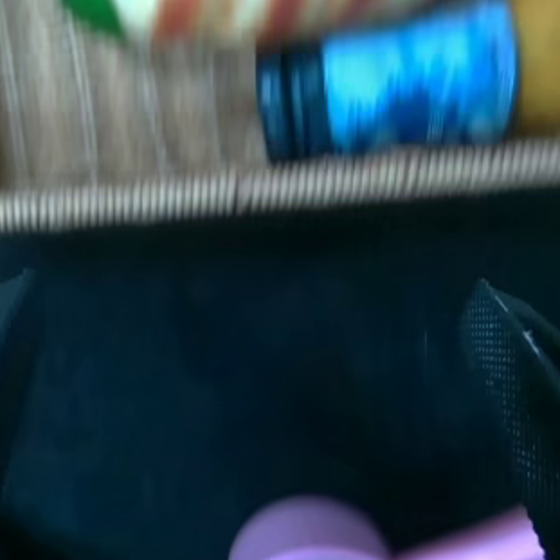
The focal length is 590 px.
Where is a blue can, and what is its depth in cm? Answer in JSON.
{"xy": [406, 85], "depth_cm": 19.2}
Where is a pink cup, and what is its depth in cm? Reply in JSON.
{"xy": [307, 535], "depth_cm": 25.0}
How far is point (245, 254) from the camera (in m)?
0.262
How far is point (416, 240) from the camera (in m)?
0.255
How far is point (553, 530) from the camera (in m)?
0.094
